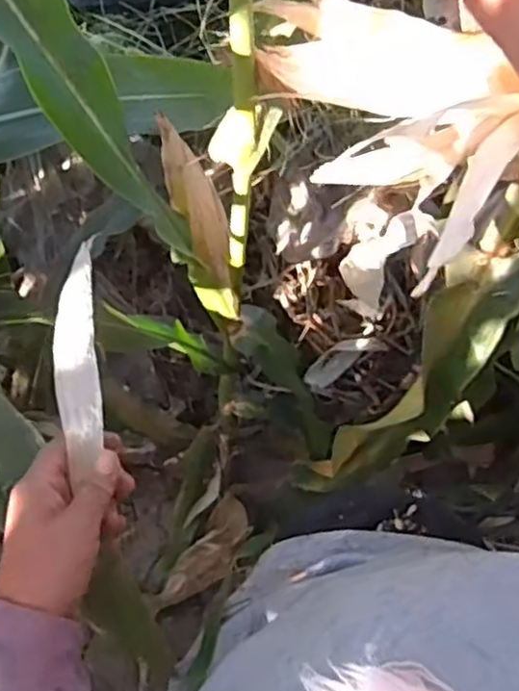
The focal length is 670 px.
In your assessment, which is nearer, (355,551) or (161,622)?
(355,551)

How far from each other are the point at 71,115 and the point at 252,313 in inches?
13.98

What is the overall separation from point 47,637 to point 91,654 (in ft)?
0.377

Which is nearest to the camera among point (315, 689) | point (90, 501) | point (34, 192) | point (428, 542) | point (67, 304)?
point (315, 689)

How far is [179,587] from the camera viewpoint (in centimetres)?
127.5

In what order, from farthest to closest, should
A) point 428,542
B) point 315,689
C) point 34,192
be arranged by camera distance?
point 34,192
point 428,542
point 315,689

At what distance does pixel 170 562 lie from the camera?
4.490ft

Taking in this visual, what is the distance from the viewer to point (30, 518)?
41.4 cm

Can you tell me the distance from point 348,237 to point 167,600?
709 mm

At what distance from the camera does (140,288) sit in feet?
4.088

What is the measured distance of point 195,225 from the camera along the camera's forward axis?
2.131ft

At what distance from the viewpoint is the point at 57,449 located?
0.457 m

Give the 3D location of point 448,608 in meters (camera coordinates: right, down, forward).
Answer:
(0.072, 0.100, 0.294)

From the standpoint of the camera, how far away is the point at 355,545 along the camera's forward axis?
1.739 ft

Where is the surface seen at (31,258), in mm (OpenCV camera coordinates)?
(-401, -154, 1133)

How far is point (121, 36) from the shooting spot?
35.19 inches

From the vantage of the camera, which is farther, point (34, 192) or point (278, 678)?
point (34, 192)

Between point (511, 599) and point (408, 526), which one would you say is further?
point (408, 526)

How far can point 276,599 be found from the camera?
49.2cm

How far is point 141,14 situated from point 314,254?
495mm

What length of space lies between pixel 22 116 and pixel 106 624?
403 mm

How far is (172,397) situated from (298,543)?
0.771 m

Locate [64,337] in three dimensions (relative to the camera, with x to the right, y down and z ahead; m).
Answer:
(-0.141, -0.008, 0.473)
